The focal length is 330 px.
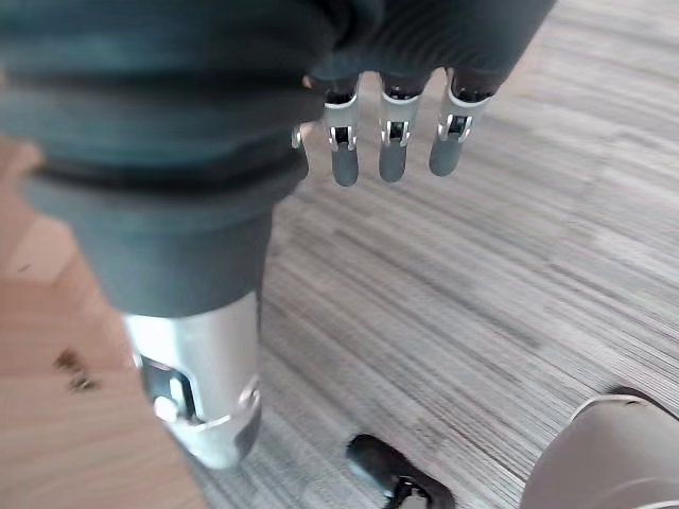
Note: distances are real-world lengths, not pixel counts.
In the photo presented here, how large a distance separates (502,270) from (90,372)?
77.2cm

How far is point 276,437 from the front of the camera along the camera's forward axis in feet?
2.084

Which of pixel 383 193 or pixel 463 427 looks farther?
pixel 383 193

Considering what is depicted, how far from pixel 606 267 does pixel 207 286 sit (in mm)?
667

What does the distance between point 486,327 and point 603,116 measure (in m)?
0.423

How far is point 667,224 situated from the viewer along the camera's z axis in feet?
1.716

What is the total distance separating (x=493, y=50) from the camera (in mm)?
83

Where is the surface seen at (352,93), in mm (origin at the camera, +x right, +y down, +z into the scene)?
(12, -72, 135)

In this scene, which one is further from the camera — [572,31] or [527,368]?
[572,31]

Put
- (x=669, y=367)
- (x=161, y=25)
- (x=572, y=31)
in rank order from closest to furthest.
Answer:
(x=161, y=25) < (x=669, y=367) < (x=572, y=31)

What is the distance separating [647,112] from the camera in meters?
0.562

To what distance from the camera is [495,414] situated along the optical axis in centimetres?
53.1

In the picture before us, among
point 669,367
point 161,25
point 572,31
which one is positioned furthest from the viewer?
point 572,31

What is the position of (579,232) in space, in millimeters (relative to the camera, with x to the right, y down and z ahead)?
(424, -65, 554)

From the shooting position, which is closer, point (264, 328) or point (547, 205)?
point (547, 205)

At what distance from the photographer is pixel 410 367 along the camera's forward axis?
58.7 cm

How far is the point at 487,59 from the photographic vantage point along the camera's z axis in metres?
0.086

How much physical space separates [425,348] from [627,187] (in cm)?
42.3

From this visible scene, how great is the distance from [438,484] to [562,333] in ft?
1.039

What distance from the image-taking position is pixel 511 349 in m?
0.543

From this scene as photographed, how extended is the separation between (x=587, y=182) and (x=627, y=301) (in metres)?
0.204

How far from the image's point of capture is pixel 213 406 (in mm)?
84

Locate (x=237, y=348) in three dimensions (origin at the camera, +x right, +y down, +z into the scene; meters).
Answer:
(-0.021, 0.019, 0.083)
